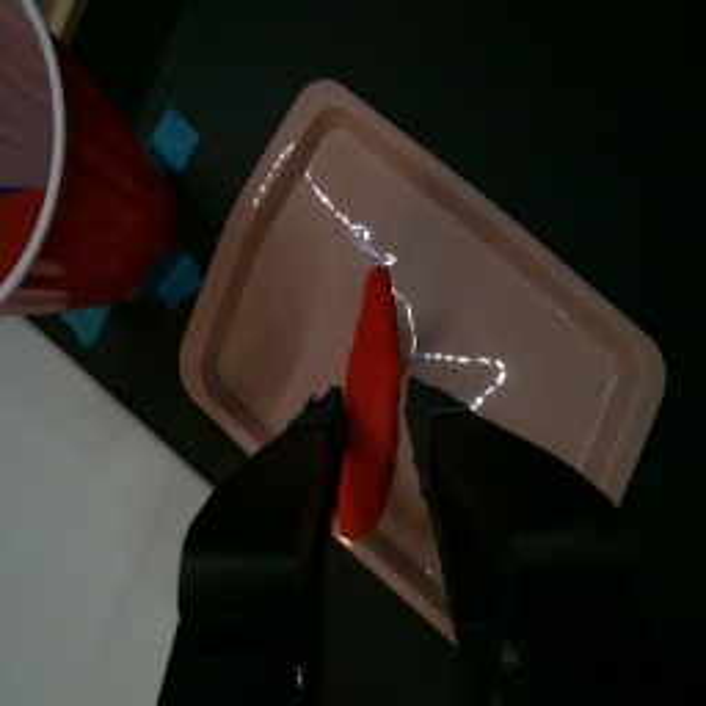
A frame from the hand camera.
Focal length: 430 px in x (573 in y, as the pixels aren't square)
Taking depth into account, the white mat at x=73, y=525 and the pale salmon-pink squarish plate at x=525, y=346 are 25 cm apart.
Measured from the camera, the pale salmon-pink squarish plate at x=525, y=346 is 21 cm away.
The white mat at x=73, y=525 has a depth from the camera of 24 cm.
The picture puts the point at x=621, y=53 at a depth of 21 cm.
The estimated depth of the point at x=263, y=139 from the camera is 23 cm.
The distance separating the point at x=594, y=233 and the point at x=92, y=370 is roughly 27 cm.
